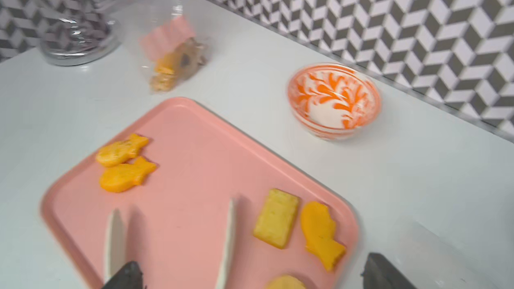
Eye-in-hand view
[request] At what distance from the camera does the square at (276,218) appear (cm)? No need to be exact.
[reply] Approx. 30 cm
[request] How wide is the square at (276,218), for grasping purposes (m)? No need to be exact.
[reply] Approx. 0.04 m
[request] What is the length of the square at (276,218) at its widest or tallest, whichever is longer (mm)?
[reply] Approx. 56 mm
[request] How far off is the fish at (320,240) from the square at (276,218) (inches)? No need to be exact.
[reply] Approx. 2 in
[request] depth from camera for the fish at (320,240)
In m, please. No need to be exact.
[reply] Approx. 0.28 m
